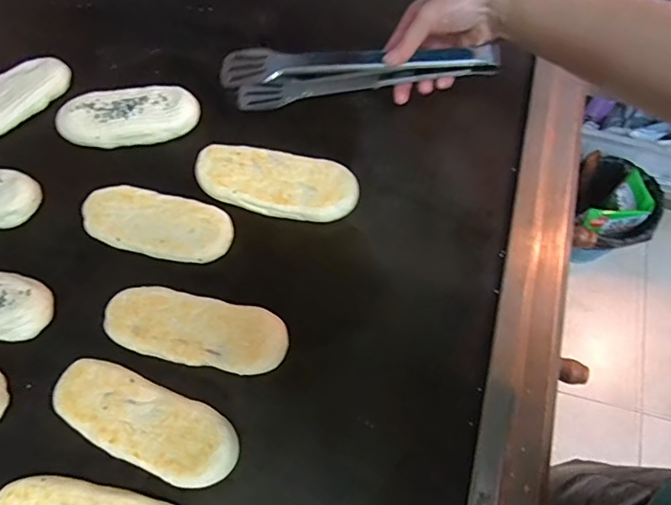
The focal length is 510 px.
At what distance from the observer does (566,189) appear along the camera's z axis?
51.8cm

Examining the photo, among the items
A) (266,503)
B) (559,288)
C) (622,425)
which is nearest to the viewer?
(266,503)

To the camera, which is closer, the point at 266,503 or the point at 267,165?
the point at 266,503

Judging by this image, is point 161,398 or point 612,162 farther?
point 612,162

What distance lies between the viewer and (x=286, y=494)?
415 millimetres

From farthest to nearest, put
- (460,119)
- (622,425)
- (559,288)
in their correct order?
(622,425) → (460,119) → (559,288)

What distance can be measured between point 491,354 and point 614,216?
100.2cm

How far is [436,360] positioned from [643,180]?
1.169m

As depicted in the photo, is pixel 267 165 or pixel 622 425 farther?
pixel 622 425

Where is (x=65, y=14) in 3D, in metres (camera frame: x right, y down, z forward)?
(-0.342, -0.300, 0.646)

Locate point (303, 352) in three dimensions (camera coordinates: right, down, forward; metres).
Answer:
(-0.029, 0.088, 0.451)

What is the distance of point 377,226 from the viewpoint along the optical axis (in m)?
0.511

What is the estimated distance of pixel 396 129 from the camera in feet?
1.820

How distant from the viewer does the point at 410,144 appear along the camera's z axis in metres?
0.547

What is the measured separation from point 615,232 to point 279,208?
107.6cm

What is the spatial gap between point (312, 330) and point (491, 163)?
10.37 inches

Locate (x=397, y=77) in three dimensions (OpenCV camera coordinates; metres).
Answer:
(0.064, -0.183, 0.530)

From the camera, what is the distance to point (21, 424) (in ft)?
1.466

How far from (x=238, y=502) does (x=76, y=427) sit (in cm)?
14.6

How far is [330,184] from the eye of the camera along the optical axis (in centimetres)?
49.9

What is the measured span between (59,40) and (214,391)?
1.595 feet

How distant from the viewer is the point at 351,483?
42.0 cm

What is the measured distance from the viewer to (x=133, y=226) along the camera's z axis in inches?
19.59
